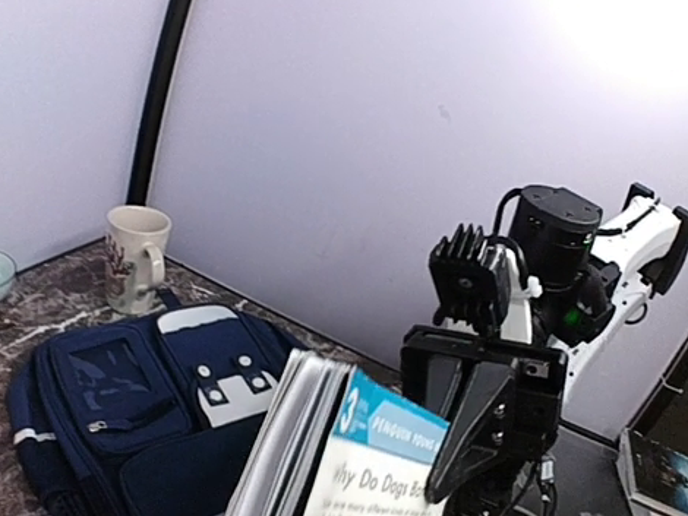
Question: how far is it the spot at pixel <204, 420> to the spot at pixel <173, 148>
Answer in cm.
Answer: 58.3

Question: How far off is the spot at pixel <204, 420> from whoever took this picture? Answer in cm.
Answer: 49.5

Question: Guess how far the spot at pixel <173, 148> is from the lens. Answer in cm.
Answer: 90.2

